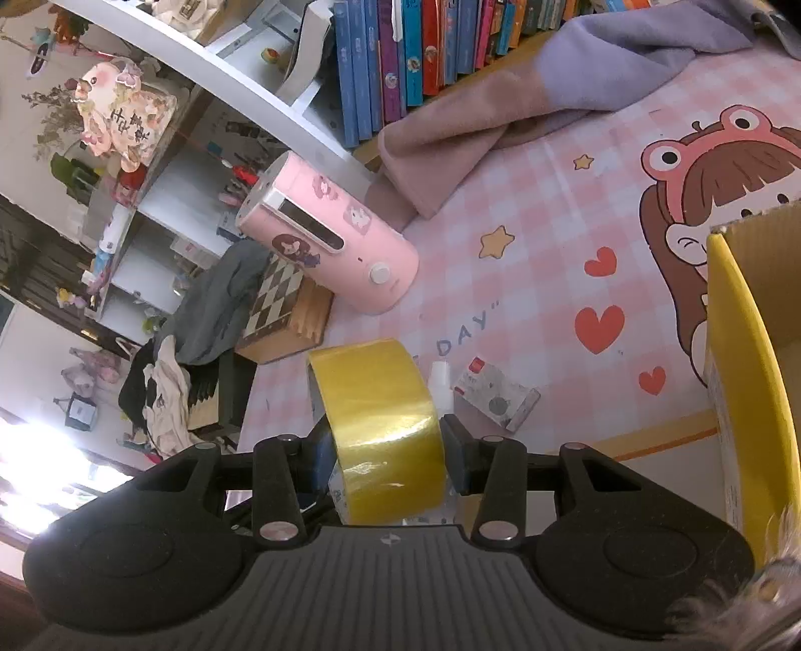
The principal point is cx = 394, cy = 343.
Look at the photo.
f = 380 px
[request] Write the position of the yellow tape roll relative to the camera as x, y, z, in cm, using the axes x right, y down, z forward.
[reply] (-0.2, 3.2, 12.5)
